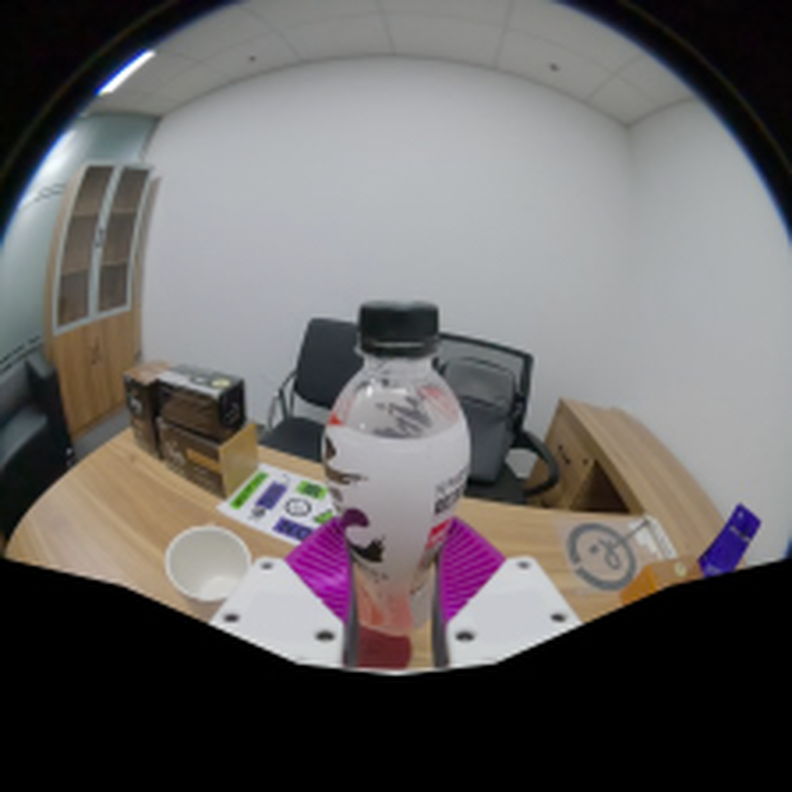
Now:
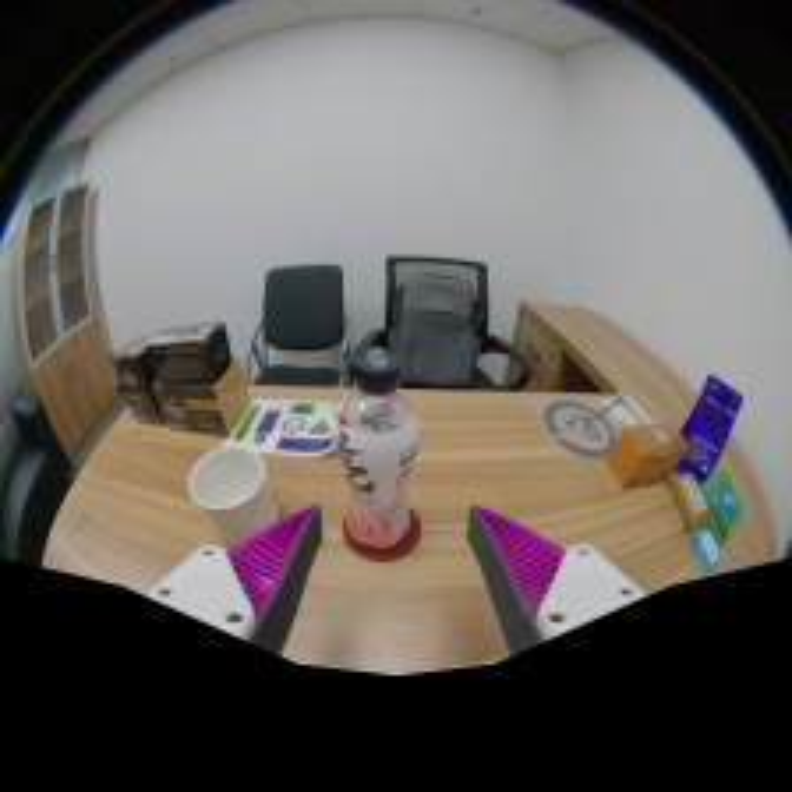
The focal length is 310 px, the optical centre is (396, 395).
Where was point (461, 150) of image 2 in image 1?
[524, 228]
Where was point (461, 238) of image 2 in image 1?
[510, 323]
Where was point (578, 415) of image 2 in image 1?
[602, 541]
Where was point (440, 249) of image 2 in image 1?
[487, 331]
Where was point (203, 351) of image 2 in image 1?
[213, 408]
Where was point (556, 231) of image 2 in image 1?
[605, 327]
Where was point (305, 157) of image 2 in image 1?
[369, 208]
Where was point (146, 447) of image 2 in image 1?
[139, 478]
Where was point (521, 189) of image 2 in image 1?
[577, 278]
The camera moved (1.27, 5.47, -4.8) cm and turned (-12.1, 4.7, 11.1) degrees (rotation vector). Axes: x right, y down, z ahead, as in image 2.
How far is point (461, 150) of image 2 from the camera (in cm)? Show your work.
Match in image 1: (524, 228)
Lens distortion: too large to triangulate
Depth ≈ 115.4 cm
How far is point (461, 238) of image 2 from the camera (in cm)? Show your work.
Match in image 1: (510, 323)
Lens distortion: too large to triangulate
Depth ≈ 141.2 cm
